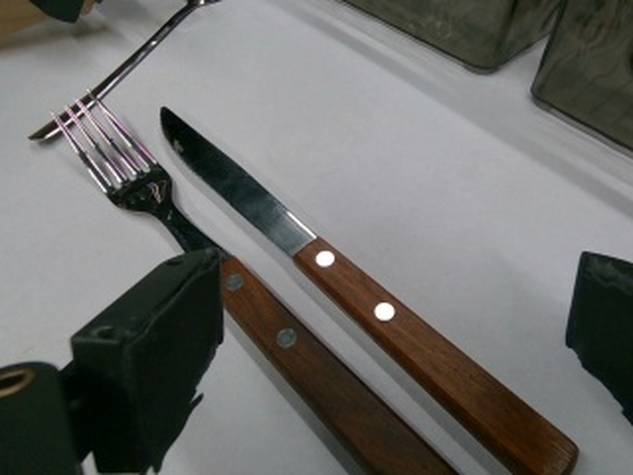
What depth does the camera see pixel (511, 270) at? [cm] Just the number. 14.1
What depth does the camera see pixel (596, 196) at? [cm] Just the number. 15.7
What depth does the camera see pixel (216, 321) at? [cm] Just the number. 8.5
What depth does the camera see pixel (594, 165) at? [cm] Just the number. 16.6
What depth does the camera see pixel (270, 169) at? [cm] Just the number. 18.0
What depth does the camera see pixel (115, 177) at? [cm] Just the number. 18.3
